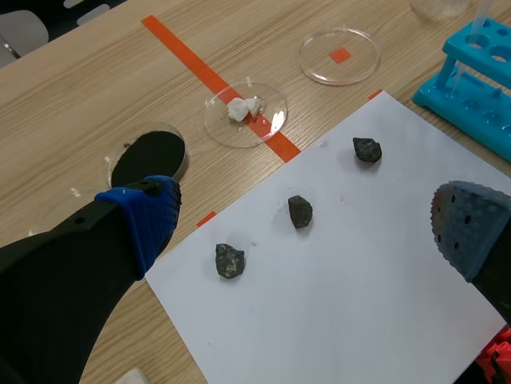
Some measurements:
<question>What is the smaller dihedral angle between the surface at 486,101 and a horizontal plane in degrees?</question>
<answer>5 deg</answer>
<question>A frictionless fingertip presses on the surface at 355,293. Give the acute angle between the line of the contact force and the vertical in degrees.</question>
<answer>0 deg</answer>
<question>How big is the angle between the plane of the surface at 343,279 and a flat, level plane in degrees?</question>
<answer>0 deg</answer>
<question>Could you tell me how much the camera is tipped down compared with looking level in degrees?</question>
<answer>61 deg</answer>
